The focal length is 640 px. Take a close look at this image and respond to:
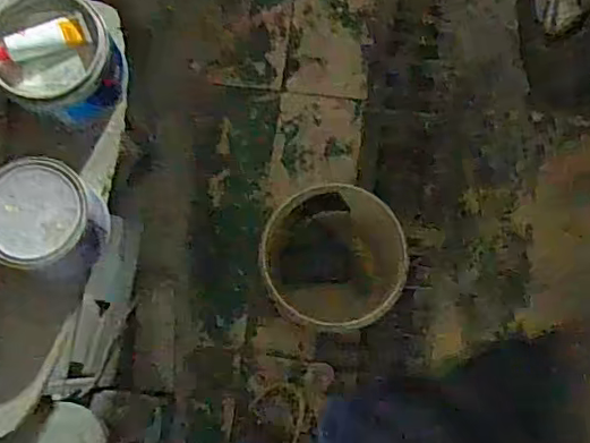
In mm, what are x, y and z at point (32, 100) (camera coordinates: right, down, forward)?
(-348, -160, 867)

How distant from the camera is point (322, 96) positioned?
1.601 metres

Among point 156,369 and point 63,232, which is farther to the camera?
point 156,369

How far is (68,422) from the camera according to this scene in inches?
38.23

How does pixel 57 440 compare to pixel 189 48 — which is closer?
pixel 57 440

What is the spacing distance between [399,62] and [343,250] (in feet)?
1.883

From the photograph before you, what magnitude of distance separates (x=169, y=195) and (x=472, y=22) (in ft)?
2.921

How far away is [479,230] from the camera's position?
1496 millimetres

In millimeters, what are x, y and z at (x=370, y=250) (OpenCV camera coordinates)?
(163, 63, 1377)

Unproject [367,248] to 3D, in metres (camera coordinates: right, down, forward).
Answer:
(0.156, 0.058, 1.376)

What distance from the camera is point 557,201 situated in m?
1.518

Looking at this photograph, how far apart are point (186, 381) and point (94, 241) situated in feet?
2.097

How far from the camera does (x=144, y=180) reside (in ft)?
4.886

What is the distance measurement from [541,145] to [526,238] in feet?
0.765

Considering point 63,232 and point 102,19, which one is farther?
point 102,19

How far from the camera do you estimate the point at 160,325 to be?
4.862 ft

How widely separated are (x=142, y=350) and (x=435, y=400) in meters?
0.658

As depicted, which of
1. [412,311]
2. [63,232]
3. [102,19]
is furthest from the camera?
[412,311]

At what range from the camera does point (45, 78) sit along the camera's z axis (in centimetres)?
86.0

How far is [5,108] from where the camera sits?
0.875 metres

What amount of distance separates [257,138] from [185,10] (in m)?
0.340

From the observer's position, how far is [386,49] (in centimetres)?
165.2

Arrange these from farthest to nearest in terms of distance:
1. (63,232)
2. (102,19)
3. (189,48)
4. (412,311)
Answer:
(189,48), (412,311), (102,19), (63,232)
